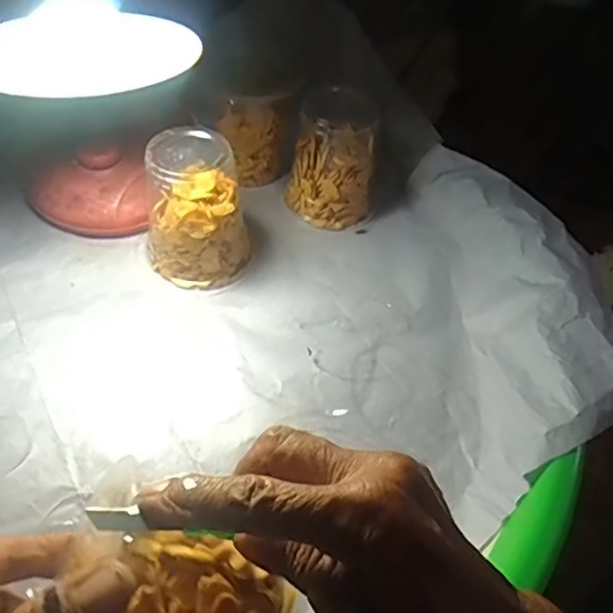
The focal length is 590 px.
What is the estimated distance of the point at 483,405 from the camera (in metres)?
0.37

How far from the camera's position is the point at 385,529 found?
0.618 ft

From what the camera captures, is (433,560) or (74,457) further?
(74,457)

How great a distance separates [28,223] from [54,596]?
0.34 metres

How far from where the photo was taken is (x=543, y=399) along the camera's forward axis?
340mm

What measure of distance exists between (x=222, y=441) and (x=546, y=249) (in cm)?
25.1

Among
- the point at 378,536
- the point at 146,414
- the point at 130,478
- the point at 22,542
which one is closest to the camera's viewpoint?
the point at 378,536

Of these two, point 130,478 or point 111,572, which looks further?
point 130,478

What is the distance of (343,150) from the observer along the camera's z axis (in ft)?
1.48

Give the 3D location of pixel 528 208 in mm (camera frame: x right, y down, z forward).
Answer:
(162, -72, 430)

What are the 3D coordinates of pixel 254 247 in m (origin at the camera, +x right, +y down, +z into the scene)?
(-0.040, -0.046, 0.457)

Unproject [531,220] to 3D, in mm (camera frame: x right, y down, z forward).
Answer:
(161, -61, 421)

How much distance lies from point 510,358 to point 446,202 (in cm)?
15.2

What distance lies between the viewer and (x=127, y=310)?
41.1 centimetres

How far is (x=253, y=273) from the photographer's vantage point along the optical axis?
441mm

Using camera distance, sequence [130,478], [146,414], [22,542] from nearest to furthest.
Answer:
[22,542]
[130,478]
[146,414]

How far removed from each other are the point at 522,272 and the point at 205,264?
221 mm

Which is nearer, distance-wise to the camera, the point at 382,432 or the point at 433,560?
the point at 433,560

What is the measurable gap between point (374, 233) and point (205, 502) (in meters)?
0.32

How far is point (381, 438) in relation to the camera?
34.9 cm

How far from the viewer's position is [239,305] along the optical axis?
0.42 meters

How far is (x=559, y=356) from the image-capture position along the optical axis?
349mm

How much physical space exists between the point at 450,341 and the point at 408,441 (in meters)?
0.09
